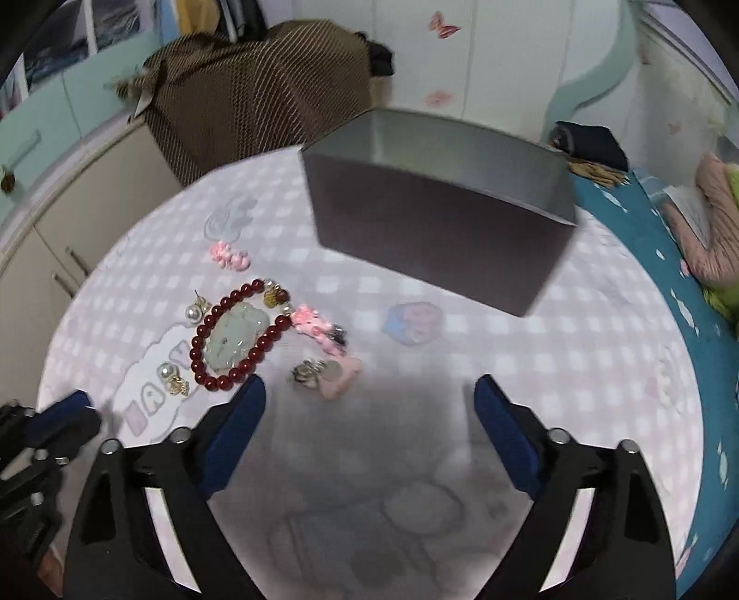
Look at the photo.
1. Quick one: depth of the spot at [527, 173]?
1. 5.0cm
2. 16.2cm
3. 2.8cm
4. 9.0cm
2
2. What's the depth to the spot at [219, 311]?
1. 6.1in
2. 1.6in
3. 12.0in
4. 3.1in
1
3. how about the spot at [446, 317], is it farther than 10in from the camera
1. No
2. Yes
1
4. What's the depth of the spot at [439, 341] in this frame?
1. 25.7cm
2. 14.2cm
2
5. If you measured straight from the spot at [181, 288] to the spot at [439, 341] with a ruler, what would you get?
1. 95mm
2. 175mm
2
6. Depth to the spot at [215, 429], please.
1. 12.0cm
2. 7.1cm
2
